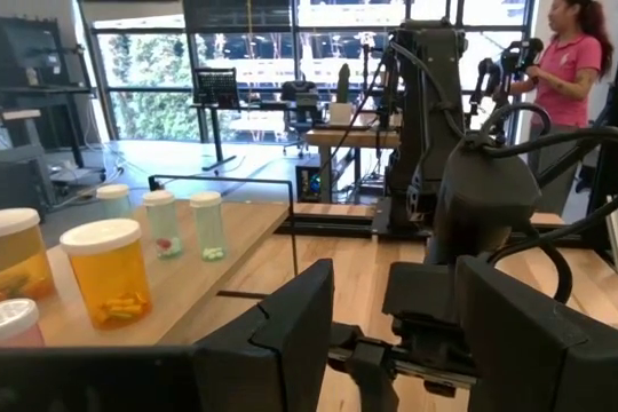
To center on the bottle seen at (207, 199), the arm must translate left.
To center on the white cap seen at (95, 238), the arm must translate left.
Ignoring sideways offset, the white cap seen at (95, 238) is ahead of the fingertips along the approach axis by 0.119 m.
Along the tool axis, the bottle seen at (207, 199) sits beyond the tool tip by 0.220 m.
